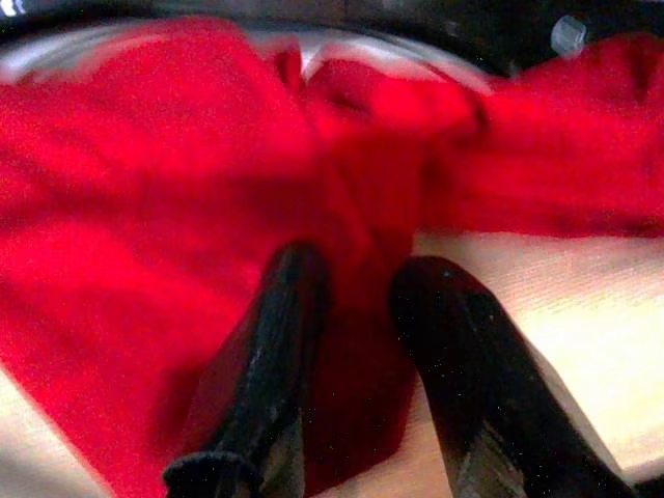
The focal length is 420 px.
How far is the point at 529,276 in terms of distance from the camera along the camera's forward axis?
120 millimetres

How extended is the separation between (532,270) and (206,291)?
0.090 m

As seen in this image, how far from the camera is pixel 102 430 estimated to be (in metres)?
0.085

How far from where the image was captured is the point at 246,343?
0.210 ft

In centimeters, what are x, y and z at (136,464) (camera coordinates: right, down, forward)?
(-4.0, 4.4, 8.5)

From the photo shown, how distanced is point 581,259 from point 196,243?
10.9 cm

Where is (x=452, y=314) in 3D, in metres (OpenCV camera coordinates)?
(0.021, 0.012, 0.072)

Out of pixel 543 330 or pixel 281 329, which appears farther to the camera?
pixel 543 330

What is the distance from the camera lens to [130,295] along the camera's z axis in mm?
100

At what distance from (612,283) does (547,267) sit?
0.019 metres

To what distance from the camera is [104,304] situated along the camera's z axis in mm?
103

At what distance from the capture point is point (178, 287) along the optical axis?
0.099 metres

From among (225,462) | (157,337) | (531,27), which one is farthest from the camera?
(531,27)

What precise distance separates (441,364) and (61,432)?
0.078 metres

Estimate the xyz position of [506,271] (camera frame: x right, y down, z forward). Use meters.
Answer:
(0.050, 0.008, 0.119)

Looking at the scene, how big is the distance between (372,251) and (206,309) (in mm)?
43

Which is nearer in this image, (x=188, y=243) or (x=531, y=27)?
(x=188, y=243)

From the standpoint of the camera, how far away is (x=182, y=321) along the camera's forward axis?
9.6 centimetres

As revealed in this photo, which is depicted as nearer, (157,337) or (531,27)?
(157,337)

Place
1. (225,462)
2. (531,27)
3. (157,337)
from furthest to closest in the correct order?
(531,27) > (157,337) > (225,462)

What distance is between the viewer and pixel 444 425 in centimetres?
7.5

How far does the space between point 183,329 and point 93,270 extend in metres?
0.031

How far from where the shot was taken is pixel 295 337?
66 mm
